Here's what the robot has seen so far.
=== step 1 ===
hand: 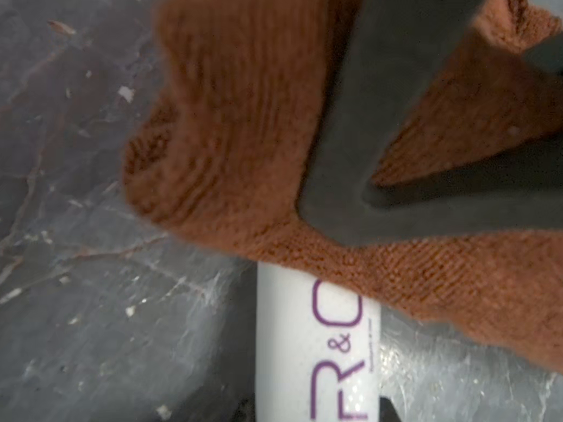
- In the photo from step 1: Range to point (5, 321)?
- Depth: 91 mm.
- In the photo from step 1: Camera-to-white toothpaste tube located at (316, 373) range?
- Somewhere near 76 mm.
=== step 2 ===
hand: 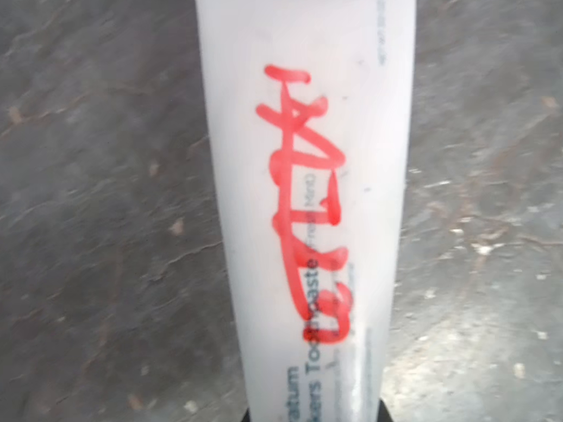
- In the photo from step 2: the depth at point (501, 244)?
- Somewhere near 163 mm.
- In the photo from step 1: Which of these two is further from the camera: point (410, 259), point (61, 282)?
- Point (61, 282), by depth.
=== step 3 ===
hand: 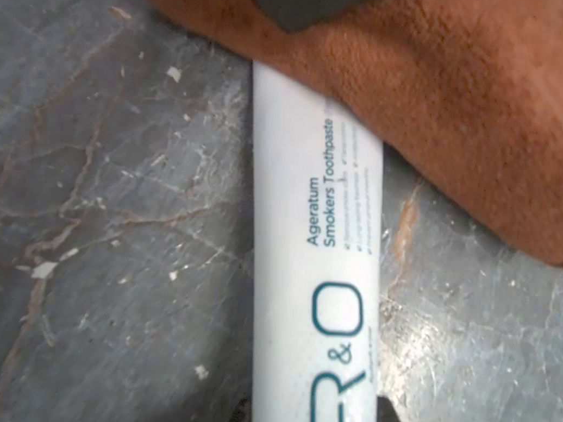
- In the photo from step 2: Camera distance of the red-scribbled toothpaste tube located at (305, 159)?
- It's 64 mm away.
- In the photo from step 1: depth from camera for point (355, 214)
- The depth is 67 mm.
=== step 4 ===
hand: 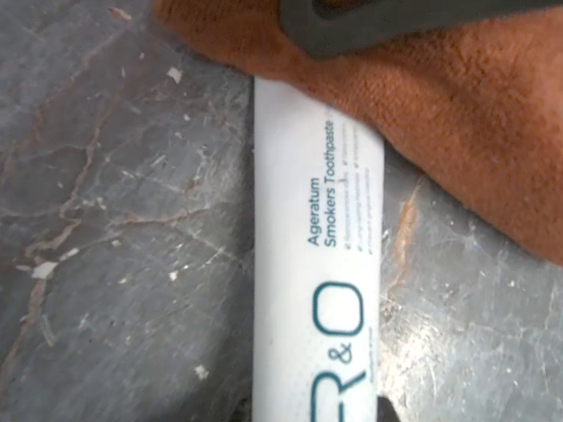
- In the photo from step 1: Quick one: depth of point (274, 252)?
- Point (274, 252) sits about 81 mm away.
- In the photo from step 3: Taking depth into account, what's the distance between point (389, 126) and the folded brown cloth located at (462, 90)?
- roughly 21 mm
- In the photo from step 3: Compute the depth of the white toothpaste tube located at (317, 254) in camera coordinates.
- Estimated at 86 mm.
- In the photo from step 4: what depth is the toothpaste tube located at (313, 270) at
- Roughly 84 mm from the viewpoint.
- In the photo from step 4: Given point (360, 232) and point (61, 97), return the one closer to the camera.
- Point (360, 232) is closest.
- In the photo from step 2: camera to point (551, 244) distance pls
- Close to 165 mm.
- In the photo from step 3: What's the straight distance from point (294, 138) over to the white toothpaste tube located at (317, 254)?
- I'd say 32 mm.
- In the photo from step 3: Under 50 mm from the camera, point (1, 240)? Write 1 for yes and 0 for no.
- 0
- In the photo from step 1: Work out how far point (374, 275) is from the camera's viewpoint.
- 79 mm.
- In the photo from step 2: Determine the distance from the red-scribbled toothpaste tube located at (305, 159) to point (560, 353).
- I get 177 mm.
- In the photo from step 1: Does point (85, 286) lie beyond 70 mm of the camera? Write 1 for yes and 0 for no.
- 1
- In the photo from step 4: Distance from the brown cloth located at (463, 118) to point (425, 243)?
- ~41 mm
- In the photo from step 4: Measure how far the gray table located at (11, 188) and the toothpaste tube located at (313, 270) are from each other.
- ~83 mm
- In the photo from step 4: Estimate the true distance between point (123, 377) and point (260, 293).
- Roughly 42 mm in a straight line.
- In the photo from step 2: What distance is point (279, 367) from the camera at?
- That's 69 mm.
